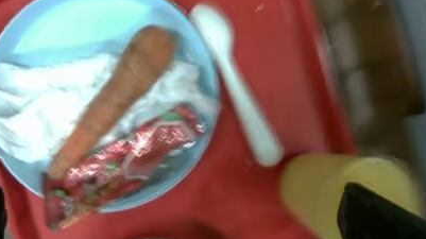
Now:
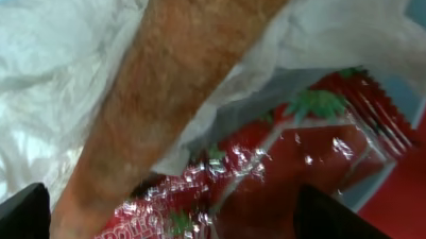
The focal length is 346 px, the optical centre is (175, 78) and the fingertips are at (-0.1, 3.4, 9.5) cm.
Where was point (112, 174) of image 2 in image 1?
[90, 130]
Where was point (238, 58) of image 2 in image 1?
[143, 93]
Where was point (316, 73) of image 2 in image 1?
[170, 103]
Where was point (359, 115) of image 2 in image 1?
[185, 121]
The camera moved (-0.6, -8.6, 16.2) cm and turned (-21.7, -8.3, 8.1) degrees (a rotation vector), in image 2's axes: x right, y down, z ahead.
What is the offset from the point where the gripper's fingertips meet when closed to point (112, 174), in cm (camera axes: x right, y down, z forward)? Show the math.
In image 1: (90, 130)
Lens distortion: small
Corrected for the turn = (90, 130) rotated by (21.7, 8.3, -8.1) degrees = (140, 6)
Shift in y = 6 - 174 = -168 px
Pixels from centre = 6 - 78 = -72 px
Depth = (focal length * move down - pixels from centre * move ahead) / shift = (346 * (-8.6) - (-72) * 16.2) / (-168) = (-2975.6 - (-1166.4)) / (-168) = -1809.2 / (-168) = 10.8 cm
Right of the camera = (x - centre x) * depth / focal length = (112 - 175) * 10.8 / 346 = -2.0 cm
Down from the camera = (y - centre y) * depth / focal length = (174 - 78) * 10.8 / 346 = 3.0 cm
From the fingertips = (right, down, depth) - fingertips = (-2.0, 3.0, 10.8) - (-0.1, 3.4, 9.5) = (-1.9, -0.4, 1.3) cm
Would the fingertips close on that exact spot? maybe
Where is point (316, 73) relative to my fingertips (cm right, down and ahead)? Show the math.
In image 1: (170, 103)
Lens distortion: small
Corrected for the turn = (170, 103) rotated by (21.7, 8.3, -8.1) degrees = (216, -35)
Shift in y = -35 - 73 = -108 px
Pixels from centre = -35 - 78 = -113 px
Depth = (focal length * move down - pixels from centre * move ahead) / shift = (346 * (-8.6) - (-113) * 16.2) / (-108) = (-2975.6 - (-1830.6)) / (-108) = -1145 / (-108) = 10.6 cm
Right of the camera = (x - centre x) * depth / focal length = (316 - 175) * 10.6 / 346 = 4.3 cm
Down from the camera = (y - centre y) * depth / focal length = (73 - 78) * 10.6 / 346 = -0.2 cm
From the fingertips = (right, down, depth) - fingertips = (4.3, -0.2, 10.6) - (-0.1, 3.4, 9.5) = (4.4, -3.6, 1.1) cm
Would the fingertips close on that exact spot? no
